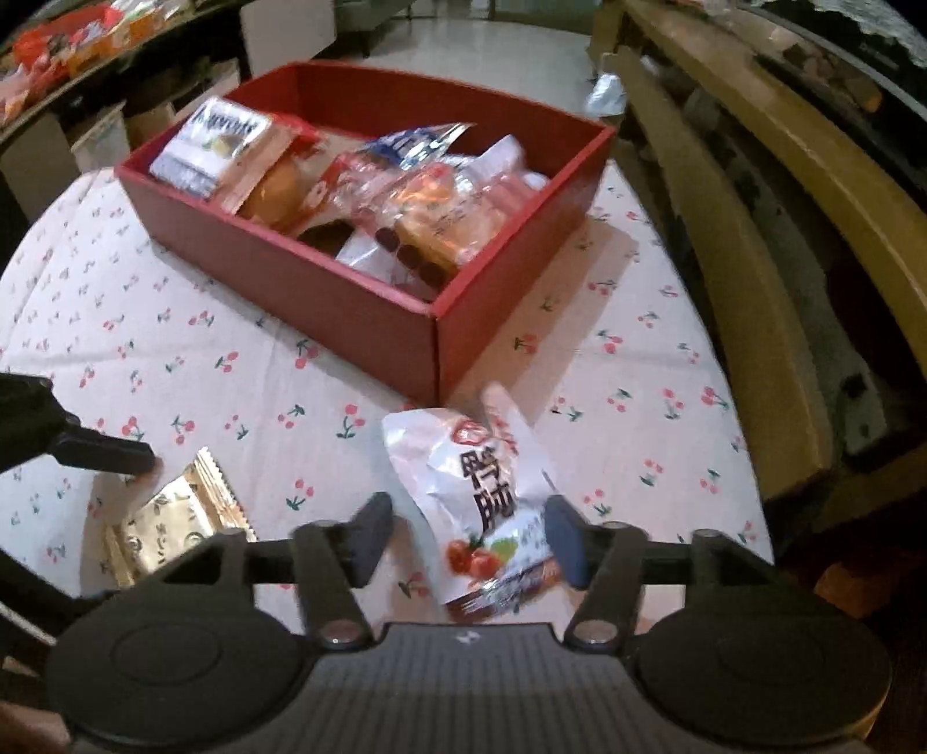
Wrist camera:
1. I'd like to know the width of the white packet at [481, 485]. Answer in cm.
I'd say 5 centimetres.
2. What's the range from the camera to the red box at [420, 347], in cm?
The depth is 15 centimetres.
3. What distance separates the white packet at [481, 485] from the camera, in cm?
Depth: 15 centimetres.
